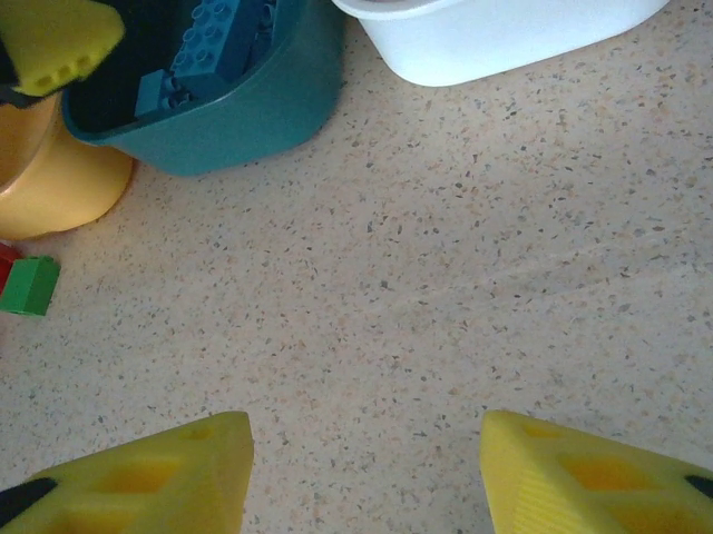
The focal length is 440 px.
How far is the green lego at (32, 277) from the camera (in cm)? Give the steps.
Physical size: about 4.2 cm
Edges: (20, 314), (39, 256)
Size in pixels = sqrt((39 - 20)^2 + (314 - 256)^2) = 61 px
Distance from the camera = focal length * physical size / size in pixels = 440 * 4.2 / 61 = 30.3 cm
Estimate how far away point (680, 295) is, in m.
0.158
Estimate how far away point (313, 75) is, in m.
0.216
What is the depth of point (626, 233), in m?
0.172
